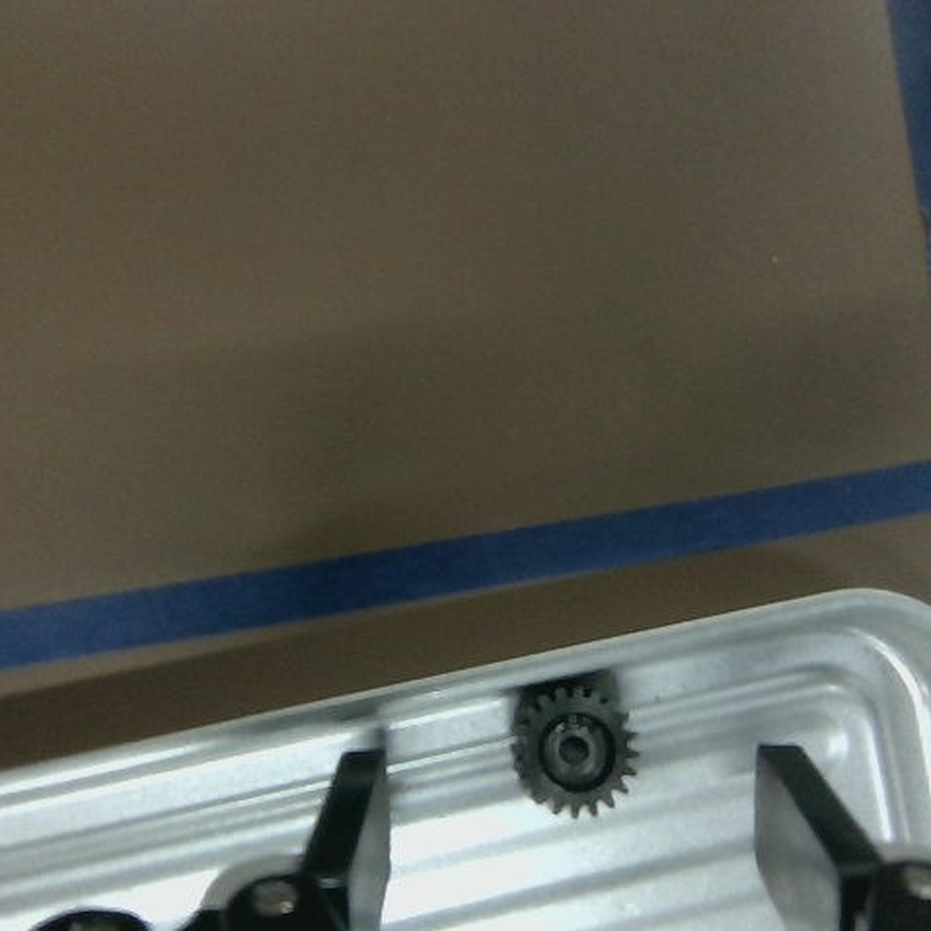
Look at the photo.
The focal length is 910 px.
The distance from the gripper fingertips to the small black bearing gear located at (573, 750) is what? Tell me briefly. Approximately 0.4 inches.
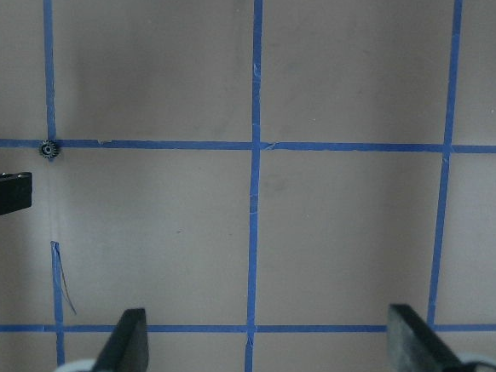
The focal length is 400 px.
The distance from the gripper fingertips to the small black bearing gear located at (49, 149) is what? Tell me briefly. Approximately 15.9 inches.
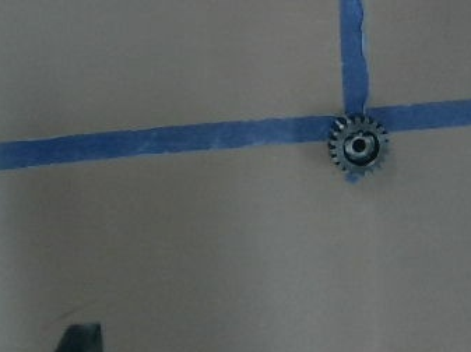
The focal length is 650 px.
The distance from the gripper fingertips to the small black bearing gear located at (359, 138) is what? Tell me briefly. Approximately 3.8 inches.
